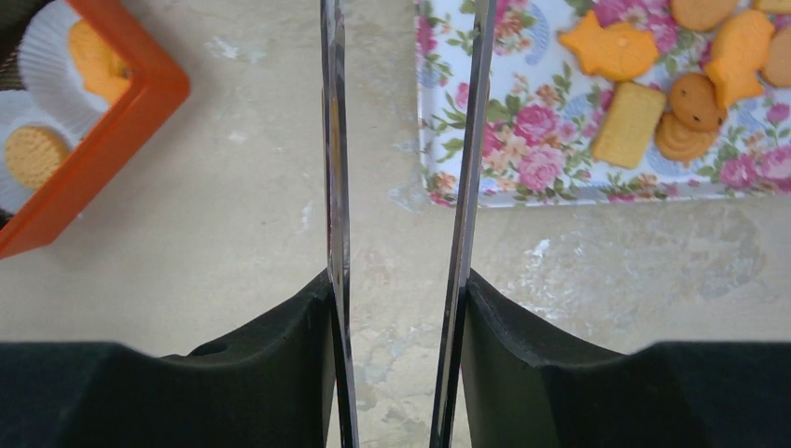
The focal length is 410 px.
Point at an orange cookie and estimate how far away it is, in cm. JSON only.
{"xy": [740, 49], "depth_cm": 25.9}
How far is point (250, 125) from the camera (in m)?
0.305
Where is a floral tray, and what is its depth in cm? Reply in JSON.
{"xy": [548, 102], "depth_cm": 29.0}
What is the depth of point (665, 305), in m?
0.329
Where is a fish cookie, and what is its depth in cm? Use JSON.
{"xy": [617, 51], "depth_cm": 26.4}
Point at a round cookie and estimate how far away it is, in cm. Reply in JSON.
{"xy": [36, 148], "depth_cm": 29.7}
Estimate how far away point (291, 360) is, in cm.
7.9
